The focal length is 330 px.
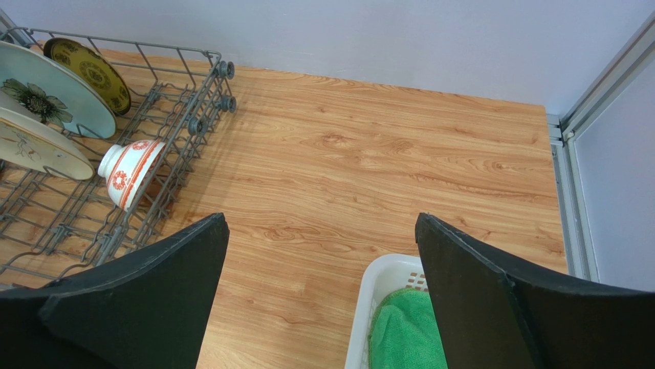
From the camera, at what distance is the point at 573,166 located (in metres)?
0.57

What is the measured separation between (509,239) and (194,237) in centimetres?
47.9

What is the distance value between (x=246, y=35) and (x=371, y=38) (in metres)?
0.24

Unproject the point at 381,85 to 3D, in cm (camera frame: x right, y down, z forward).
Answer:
(11.4, -19.1, 64.2)

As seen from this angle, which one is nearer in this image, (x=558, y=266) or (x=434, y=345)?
(x=434, y=345)

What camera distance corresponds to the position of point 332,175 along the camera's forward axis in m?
0.54

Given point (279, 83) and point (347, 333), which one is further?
point (279, 83)

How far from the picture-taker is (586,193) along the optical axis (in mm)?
543

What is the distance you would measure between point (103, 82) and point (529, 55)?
0.72 m

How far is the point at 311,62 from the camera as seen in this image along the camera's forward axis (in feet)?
2.10

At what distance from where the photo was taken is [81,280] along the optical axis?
76mm

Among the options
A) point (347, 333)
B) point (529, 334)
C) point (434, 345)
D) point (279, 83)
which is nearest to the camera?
point (529, 334)

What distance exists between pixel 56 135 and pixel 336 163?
39.7 centimetres

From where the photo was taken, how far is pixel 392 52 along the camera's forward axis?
57.8 cm

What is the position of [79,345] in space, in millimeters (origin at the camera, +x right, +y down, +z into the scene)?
(-46, 30, 61)

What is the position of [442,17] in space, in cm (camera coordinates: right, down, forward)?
(18.4, -25.5, 50.5)

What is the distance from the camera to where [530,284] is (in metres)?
0.07

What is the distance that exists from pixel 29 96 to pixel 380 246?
0.63m

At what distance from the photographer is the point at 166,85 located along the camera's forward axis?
0.66 metres

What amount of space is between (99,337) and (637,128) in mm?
638

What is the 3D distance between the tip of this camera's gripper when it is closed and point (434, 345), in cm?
29.1

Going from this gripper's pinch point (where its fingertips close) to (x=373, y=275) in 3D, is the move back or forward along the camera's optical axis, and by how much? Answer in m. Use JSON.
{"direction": "forward", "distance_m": 0.199}

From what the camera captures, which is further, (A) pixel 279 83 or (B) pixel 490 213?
(A) pixel 279 83

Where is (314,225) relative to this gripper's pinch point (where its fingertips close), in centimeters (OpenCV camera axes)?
(-1.2, 4.6, 34.6)

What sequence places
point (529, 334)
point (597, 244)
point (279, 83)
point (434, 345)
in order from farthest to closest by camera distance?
point (279, 83) → point (597, 244) → point (434, 345) → point (529, 334)

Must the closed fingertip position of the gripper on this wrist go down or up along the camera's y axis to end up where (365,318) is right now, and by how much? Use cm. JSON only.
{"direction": "down", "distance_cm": 11.7}

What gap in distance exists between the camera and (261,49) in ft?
2.10
